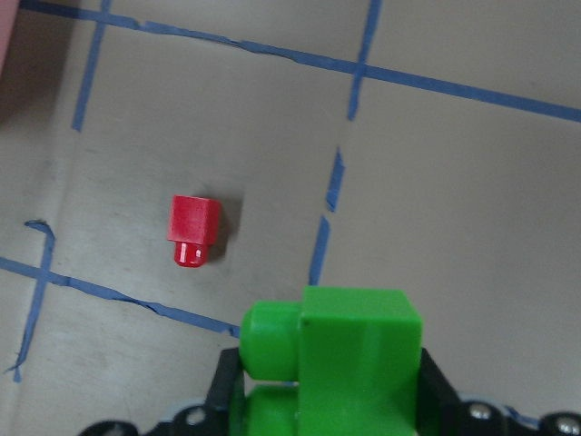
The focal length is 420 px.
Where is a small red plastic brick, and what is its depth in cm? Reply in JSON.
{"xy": [194, 215], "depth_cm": 33.4}
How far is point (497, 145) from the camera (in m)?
0.34
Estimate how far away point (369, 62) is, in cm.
35.2
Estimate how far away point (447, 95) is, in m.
0.34
